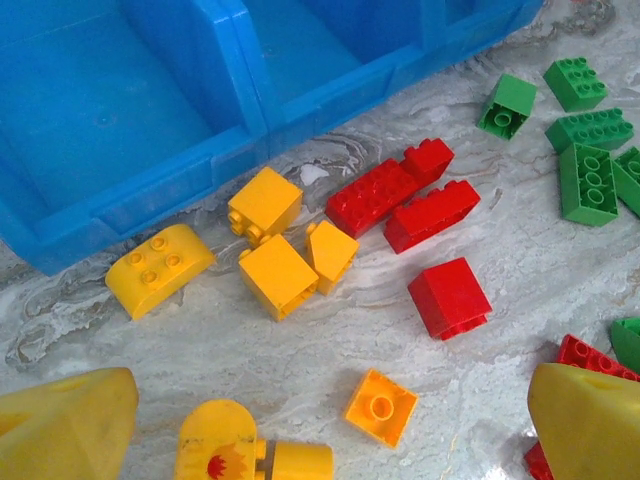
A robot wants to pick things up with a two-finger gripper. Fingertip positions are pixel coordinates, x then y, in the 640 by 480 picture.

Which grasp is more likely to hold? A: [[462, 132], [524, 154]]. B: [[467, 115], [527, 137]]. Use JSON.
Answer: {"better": "B", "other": "misses"}

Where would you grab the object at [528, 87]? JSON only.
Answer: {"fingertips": [[472, 101], [529, 126]]}

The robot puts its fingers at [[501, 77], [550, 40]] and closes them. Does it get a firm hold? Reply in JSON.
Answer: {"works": false, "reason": "misses"}

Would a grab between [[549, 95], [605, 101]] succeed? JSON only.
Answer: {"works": true}

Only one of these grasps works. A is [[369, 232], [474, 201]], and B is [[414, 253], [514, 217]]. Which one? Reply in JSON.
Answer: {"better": "A", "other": "finger_hits_object"}

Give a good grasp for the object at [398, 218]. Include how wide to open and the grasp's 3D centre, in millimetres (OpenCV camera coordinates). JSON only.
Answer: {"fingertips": [[388, 204], [426, 256]], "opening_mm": 47, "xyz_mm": [59, -8, 283]}

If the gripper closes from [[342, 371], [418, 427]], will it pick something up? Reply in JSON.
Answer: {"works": true}

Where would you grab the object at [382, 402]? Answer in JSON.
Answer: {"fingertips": [[335, 382], [414, 433]]}

